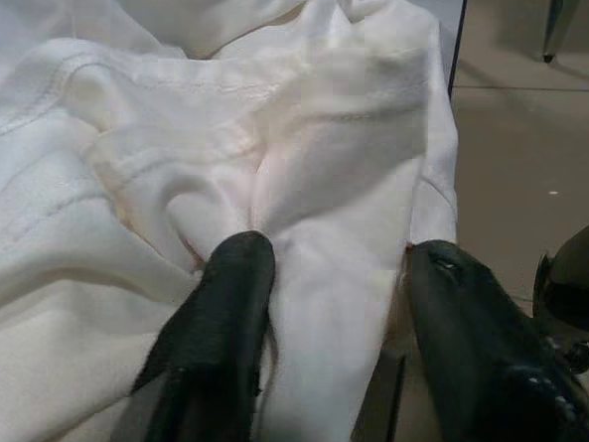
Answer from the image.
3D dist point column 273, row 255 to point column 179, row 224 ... 27 mm.
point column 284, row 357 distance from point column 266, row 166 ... 56 mm.
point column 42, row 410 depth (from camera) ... 64 mm.
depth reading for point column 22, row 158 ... 101 mm.
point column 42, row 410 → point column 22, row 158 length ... 65 mm.
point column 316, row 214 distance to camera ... 105 mm.
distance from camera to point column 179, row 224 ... 102 mm.
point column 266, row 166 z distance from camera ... 114 mm.
